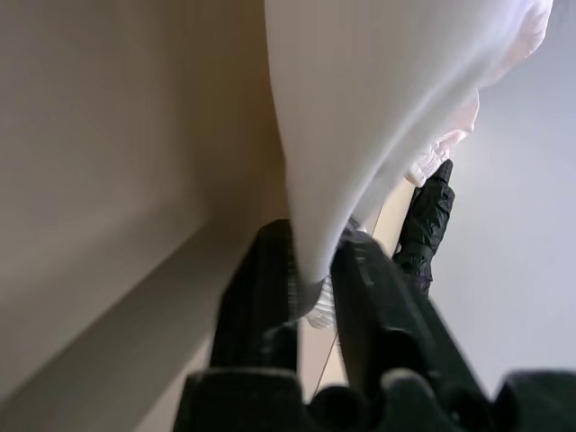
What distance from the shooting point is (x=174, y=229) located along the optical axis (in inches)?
3.41

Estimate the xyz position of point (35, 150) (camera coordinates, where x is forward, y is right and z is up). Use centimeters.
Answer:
(6.3, -4.5, 1.1)

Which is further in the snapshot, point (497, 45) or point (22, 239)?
point (497, 45)

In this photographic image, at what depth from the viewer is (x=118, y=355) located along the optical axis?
8.7 cm

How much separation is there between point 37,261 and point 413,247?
478 millimetres

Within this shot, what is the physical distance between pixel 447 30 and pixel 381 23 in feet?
0.058

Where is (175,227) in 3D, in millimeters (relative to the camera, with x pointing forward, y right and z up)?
(87, -27, -3)

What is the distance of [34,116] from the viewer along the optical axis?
62 mm

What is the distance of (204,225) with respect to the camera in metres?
0.092

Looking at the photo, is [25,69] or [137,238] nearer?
[25,69]

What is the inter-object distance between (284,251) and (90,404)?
61mm

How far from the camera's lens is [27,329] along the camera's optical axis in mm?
69

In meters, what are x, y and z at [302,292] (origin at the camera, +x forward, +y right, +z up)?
(0.076, 0.003, -0.016)

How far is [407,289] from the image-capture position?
0.068 metres

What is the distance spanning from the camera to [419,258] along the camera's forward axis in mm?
485

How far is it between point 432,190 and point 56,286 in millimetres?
528

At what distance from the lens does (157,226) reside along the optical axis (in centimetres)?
8.4

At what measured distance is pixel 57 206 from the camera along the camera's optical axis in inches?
2.68

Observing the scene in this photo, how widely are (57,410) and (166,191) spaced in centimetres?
5.4

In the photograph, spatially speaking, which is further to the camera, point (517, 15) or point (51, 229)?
point (517, 15)
